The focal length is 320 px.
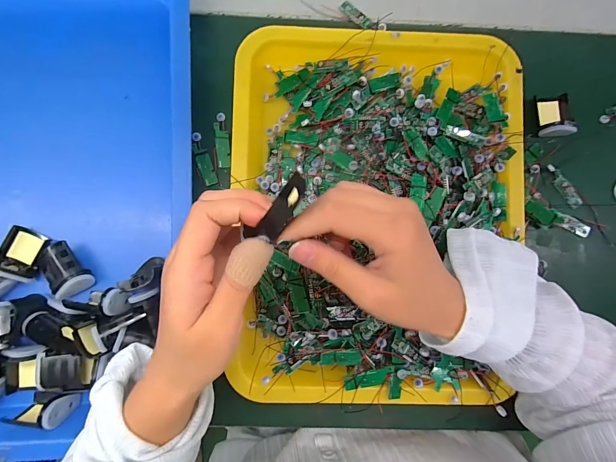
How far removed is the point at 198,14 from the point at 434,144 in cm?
26.1

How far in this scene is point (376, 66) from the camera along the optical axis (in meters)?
0.304

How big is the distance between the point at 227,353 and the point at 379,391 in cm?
16.0

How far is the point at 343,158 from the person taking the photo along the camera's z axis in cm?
29.2

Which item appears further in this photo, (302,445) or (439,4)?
(439,4)

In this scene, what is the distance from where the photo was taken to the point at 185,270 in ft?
0.529

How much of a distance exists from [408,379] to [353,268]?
0.165 metres

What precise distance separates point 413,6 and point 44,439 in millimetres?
512

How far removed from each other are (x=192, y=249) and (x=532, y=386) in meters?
0.260

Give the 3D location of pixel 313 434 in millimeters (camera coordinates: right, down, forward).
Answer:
(5, 193, 304)

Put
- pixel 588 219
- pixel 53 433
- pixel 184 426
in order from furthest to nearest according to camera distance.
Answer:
pixel 588 219
pixel 53 433
pixel 184 426

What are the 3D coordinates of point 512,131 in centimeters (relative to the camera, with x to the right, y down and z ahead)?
(18.7, -9.1, 29.3)

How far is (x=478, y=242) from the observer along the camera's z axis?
0.768ft

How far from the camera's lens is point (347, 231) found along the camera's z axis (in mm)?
165

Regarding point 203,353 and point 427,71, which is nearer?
point 203,353

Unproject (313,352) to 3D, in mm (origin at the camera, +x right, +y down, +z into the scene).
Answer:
(4, 97, 256)

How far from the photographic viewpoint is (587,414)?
0.227 metres

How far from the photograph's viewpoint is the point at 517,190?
0.291 metres

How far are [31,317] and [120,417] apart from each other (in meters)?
0.142

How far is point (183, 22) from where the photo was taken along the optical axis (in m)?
0.278

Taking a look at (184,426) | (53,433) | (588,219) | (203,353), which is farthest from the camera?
(588,219)

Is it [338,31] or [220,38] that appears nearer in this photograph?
[338,31]

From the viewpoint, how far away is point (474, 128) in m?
0.305
